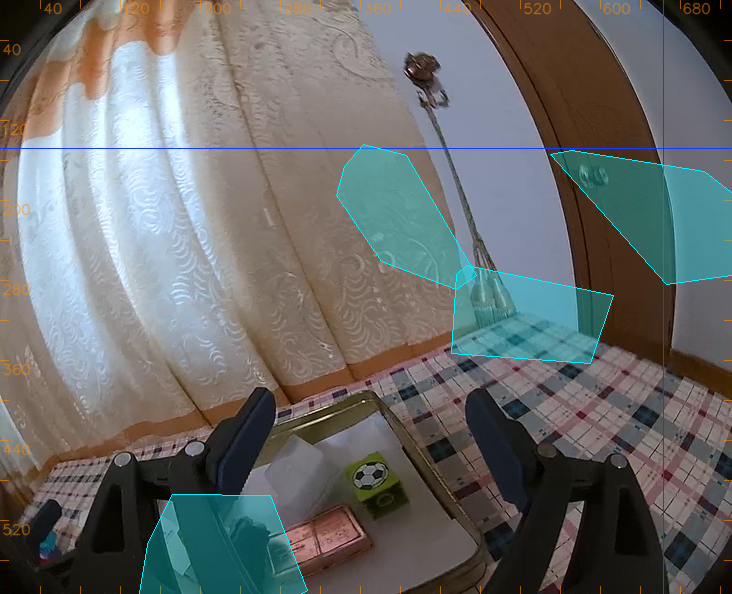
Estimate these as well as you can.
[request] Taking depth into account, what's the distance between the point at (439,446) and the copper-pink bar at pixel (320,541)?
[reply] 136 millimetres
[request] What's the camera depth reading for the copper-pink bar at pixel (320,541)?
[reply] 143 millimetres
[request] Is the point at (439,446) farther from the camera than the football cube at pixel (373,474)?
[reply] yep
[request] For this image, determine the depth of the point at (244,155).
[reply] 283 millimetres
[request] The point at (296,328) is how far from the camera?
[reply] 361 millimetres
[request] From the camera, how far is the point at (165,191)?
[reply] 266 millimetres
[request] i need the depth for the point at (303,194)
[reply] 309 millimetres
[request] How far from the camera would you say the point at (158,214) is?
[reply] 268 millimetres
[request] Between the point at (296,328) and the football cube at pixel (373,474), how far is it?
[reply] 228 millimetres
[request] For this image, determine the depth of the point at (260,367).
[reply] 366 millimetres
